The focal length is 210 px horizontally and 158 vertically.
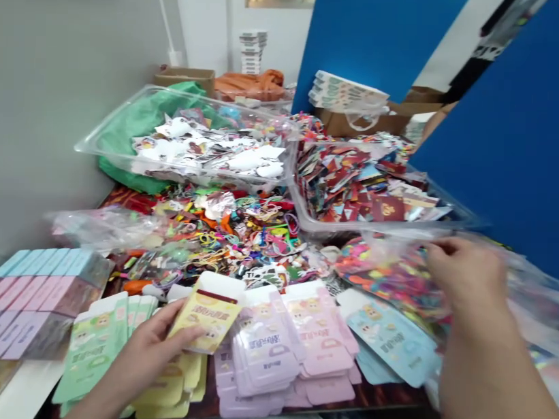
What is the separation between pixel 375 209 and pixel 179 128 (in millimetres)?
561

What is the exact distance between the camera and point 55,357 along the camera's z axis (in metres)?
0.264

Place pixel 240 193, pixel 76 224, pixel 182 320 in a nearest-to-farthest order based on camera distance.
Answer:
1. pixel 182 320
2. pixel 76 224
3. pixel 240 193

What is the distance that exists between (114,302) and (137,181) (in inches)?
16.47

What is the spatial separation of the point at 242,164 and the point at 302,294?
0.381 metres

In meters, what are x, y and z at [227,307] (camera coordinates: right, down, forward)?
(-0.067, 0.165, 0.260)

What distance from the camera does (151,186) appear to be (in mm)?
551

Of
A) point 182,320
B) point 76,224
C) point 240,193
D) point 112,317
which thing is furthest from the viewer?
point 240,193

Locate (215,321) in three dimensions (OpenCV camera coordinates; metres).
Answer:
(-0.081, 0.186, 0.257)

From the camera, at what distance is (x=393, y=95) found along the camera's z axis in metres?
1.143

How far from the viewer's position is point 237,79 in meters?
1.420

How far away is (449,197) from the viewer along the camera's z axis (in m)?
0.533

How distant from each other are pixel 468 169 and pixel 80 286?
3.345 ft

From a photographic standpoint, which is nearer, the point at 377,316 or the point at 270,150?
the point at 377,316

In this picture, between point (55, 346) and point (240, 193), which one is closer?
point (55, 346)

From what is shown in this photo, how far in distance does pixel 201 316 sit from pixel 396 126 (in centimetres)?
126.2

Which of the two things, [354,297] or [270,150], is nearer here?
[354,297]

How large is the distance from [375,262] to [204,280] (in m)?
0.270

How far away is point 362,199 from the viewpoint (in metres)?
0.515

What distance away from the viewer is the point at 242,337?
0.306 m

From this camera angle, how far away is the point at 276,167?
509 mm

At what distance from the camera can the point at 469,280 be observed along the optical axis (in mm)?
280

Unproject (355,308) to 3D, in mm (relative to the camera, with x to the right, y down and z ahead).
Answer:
(119, 216, 374)
